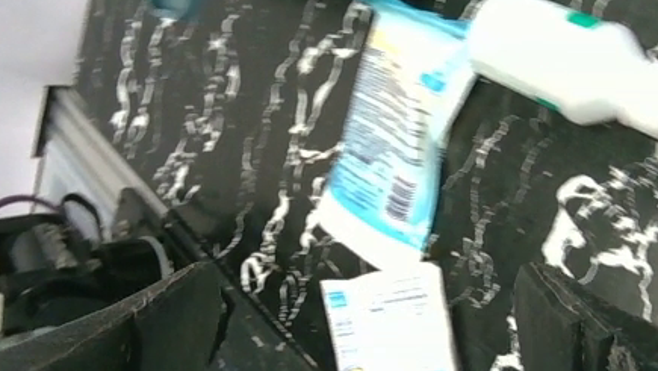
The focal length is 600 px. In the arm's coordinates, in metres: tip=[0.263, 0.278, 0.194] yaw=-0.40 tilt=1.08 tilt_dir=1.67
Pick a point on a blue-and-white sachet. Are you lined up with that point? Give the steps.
Blue-and-white sachet: at (395, 126)
Spot straight below the gripper: (619, 245)
Gap right in the picture ≈ -0.115 m
Gap up in the picture ≈ 0.064 m
Picture right, in the arm's axes = (cos(yaw), sin(yaw)) = (cos(-0.40), sin(-0.40)) = (0.921, -0.389)
Picture up, in the arm's axes = (-sin(yaw), cos(yaw)) = (0.389, 0.921)
Move = gap right × picture right + gap up × picture up = -0.115 × (0.921, -0.389) + 0.064 × (0.389, 0.921) = (-0.081, 0.104) m
Goal = tip + move = (0.263, 0.278) + (-0.081, 0.104) = (0.182, 0.382) m
Distance to move = √((-0.081)² + 0.104²) = 0.132 m
Lined up (within 0.02 m)? 0.132 ≥ 0.02, so no
